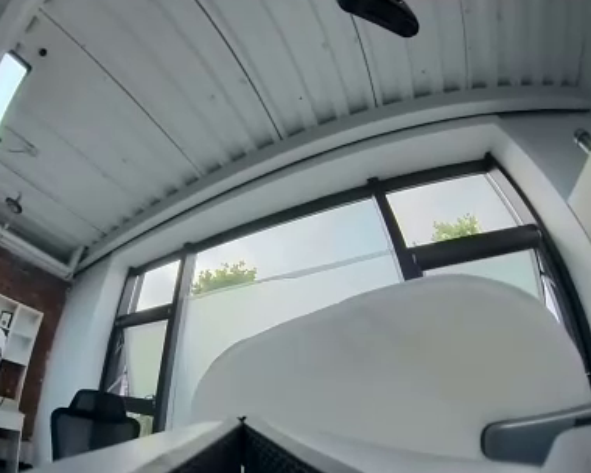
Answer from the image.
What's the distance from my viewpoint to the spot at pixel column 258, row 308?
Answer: 145.1 cm
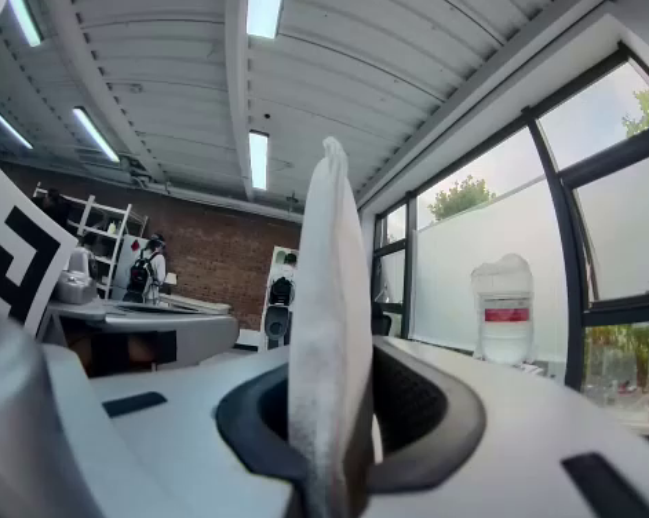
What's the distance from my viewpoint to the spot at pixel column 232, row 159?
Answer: 267.3 cm
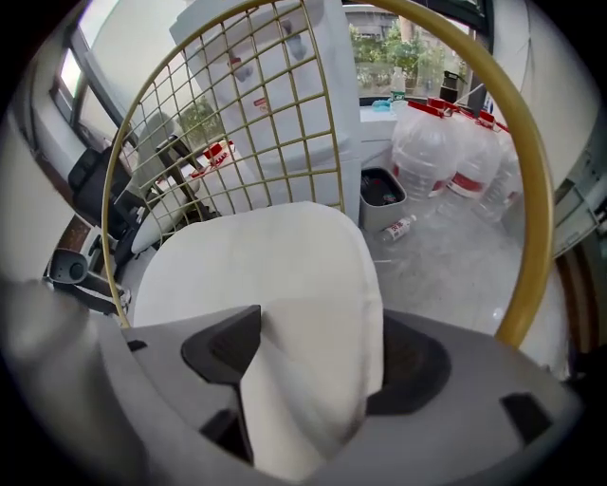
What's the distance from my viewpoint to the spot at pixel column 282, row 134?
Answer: 26.6 cm
